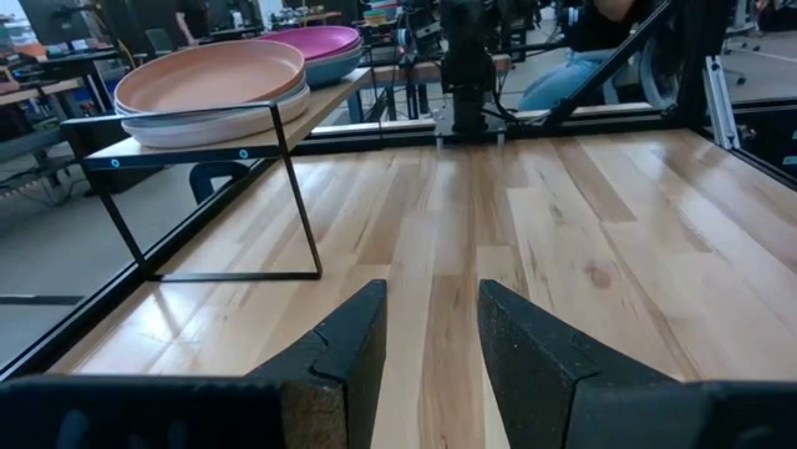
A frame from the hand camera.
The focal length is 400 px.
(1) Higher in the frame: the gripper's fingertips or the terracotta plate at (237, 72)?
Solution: the terracotta plate at (237, 72)
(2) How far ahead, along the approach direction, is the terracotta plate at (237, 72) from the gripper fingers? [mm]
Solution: roughly 379 millimetres
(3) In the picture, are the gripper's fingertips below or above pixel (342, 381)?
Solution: above
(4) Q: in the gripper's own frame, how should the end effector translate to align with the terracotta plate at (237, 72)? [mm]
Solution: left by 194 millimetres, up by 65 millimetres
